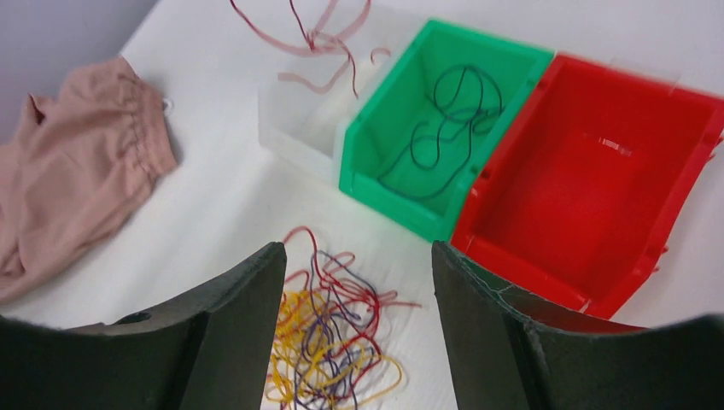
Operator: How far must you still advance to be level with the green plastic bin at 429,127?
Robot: roughly 0.227 metres
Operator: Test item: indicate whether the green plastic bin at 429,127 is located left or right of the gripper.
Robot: right
